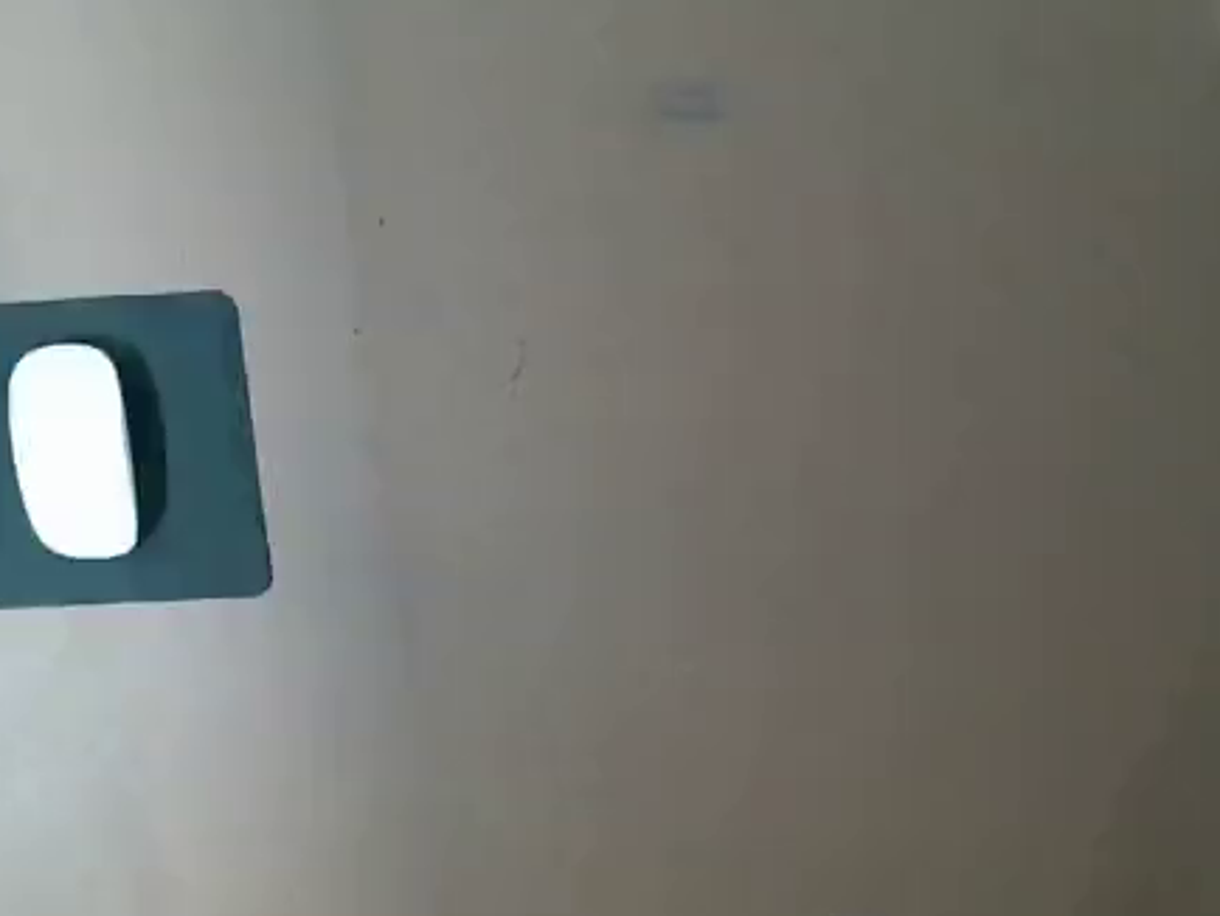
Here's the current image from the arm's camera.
> Looking at the picture, what's the actual width of the mouse in inches? Format: JSON
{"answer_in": 2.4}
> please estimate depth for the mouse
Report lengths in inches. Format: JSON
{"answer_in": 22.2}
> Sanity check: how long is the mouse really in inches? Format: JSON
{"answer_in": 4.4}
